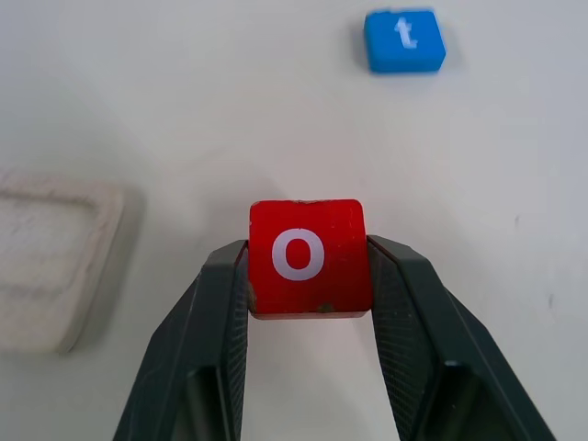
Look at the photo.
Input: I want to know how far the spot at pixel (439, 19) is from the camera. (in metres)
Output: I'd estimate 0.177 m.
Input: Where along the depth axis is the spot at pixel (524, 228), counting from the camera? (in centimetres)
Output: Around 13.3 cm.
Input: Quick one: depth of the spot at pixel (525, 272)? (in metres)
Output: 0.127 m or so.
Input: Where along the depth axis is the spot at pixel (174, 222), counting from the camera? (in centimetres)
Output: Somewhere near 13.7 cm.
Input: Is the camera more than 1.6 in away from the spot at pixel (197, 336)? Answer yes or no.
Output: yes
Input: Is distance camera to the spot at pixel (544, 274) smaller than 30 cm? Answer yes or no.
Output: yes
